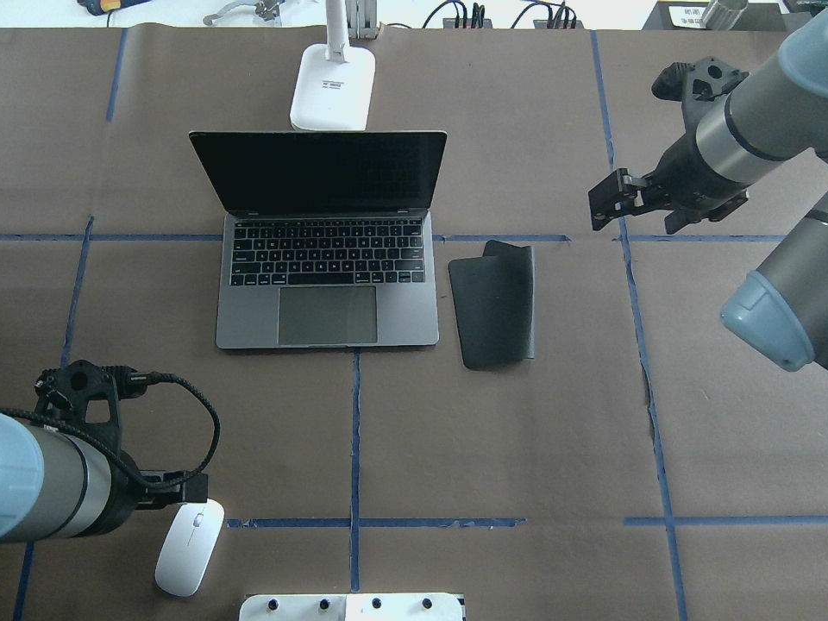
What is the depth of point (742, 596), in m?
0.734
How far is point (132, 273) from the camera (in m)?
0.871
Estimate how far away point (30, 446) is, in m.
0.358
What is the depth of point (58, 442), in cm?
39.3
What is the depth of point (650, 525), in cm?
75.8
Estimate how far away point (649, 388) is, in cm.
82.0
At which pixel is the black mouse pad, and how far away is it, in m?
(494, 290), 0.862 m
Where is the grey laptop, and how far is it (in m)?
(327, 241), 0.890 m
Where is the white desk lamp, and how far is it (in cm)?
(332, 90), 96.6 cm
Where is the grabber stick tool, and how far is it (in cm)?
(267, 9), 116.9 cm
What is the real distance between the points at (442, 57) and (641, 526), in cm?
78.0
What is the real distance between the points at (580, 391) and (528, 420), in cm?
8.6
